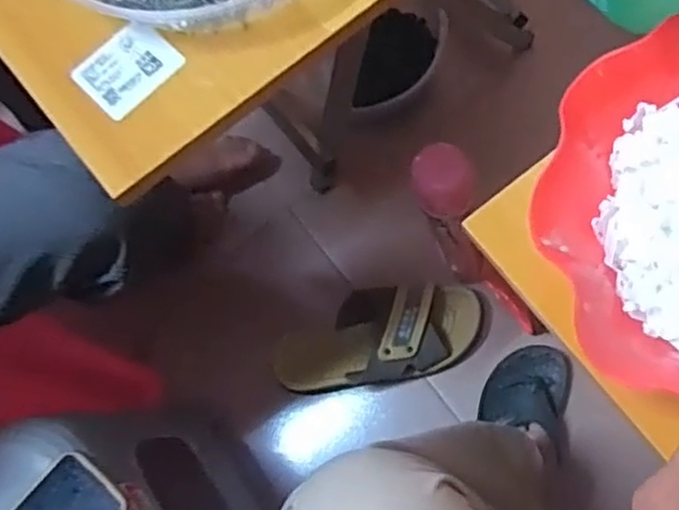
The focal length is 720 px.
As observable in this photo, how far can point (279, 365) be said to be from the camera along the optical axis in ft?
3.28

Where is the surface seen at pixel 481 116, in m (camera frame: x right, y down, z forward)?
(0.209, -0.196, 1.022)

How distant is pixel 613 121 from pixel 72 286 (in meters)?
0.44

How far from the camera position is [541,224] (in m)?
0.36

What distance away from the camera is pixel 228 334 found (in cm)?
102.1

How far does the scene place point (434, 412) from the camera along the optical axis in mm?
886

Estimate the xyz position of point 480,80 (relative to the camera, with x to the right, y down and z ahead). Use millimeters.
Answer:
(204, -242, 1005)

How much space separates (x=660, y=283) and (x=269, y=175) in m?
0.76

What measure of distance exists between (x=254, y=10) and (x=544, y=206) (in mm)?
255

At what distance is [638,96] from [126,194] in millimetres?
322

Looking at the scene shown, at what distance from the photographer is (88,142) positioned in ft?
1.68

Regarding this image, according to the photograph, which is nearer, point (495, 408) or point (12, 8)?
point (12, 8)

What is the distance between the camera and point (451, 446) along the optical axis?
0.54 metres

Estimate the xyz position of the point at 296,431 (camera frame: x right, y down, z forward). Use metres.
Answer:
(-0.046, 0.224, 0.926)

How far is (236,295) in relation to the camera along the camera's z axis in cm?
103.5

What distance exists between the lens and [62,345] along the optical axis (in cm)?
78.2

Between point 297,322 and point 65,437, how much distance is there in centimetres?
37.5

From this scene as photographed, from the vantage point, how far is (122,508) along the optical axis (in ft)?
2.07

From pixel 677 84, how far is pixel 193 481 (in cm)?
66.6
